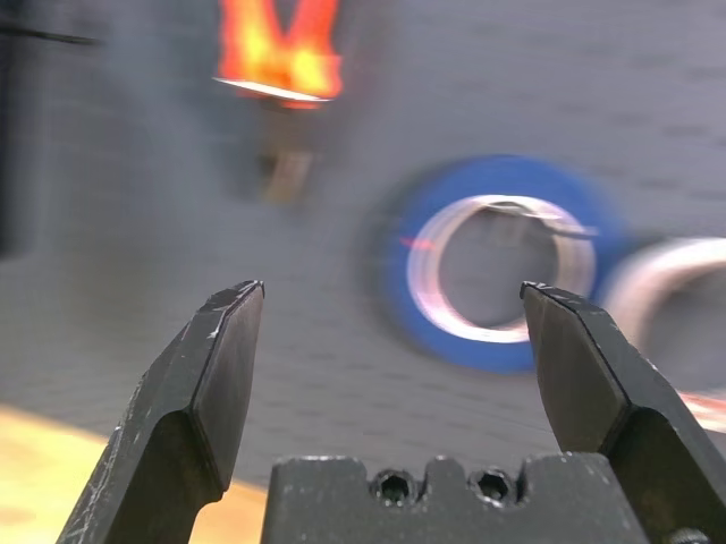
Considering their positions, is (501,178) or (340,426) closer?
(501,178)

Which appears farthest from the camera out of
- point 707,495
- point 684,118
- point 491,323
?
point 491,323

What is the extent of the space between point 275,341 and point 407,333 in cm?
8.5

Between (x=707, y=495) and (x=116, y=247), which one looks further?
(x=116, y=247)

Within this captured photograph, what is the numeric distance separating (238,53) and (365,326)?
6.31 inches

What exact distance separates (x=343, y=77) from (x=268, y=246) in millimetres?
103

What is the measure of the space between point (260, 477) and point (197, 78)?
275 mm

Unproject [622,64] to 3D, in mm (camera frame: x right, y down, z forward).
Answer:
(119, -93, 200)

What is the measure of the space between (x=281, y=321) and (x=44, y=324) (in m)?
0.184

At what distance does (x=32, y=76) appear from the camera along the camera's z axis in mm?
253

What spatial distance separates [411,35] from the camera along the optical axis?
211 mm

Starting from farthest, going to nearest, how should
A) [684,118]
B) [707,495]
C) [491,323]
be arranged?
[491,323], [684,118], [707,495]

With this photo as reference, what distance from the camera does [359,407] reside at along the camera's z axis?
293mm

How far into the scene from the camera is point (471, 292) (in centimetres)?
24.9

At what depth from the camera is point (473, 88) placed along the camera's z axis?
214 mm

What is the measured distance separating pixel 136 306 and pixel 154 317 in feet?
0.047

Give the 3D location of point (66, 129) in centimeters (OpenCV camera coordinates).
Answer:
(-17.1, -8.3, 26.2)

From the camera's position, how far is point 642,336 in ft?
0.791

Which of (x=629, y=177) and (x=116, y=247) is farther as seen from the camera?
(x=116, y=247)

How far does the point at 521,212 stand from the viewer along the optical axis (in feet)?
0.734

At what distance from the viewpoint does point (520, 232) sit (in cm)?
23.0

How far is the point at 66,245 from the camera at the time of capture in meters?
0.293

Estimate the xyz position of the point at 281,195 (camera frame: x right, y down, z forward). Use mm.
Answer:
(-42, -42, 251)
